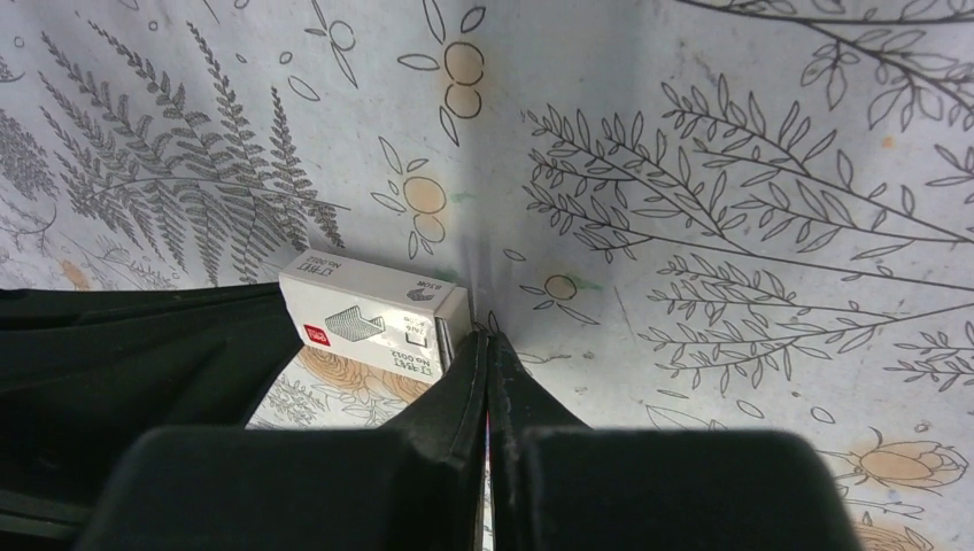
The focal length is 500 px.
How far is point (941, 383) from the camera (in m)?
0.102
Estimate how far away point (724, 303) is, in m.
0.112
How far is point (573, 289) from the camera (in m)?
0.128
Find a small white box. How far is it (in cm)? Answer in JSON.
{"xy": [380, 315], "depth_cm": 14.1}
